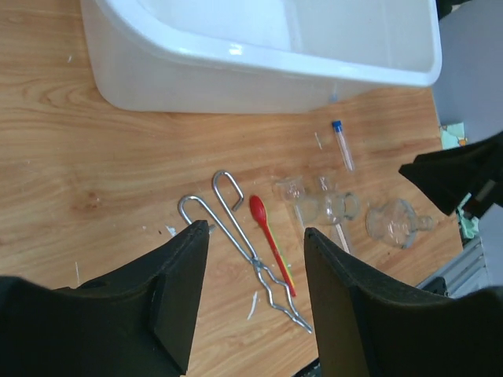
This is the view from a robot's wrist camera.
answer left or right: which way must the blue lid at pixel x=338, y=125 move to be horizontally centred in the image?
Answer: left
Is the metal tweezers at pixel x=252, y=258 down or up from the blue lid at pixel x=338, y=125 as it appears in the image?
Answer: down
Relative position in the image: is the blue lid at pixel x=338, y=125 right or left of the metal tweezers at pixel x=252, y=258?
Answer: right
